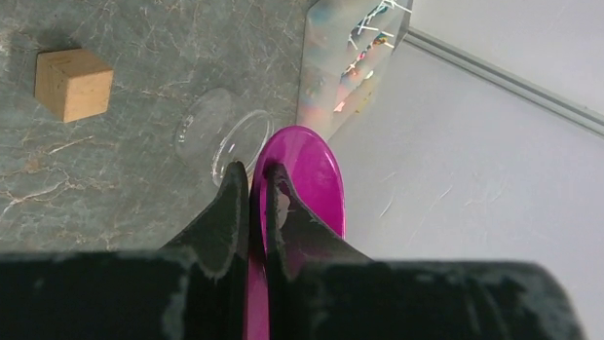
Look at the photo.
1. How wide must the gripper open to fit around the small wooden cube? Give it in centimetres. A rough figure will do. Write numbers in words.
Four centimetres
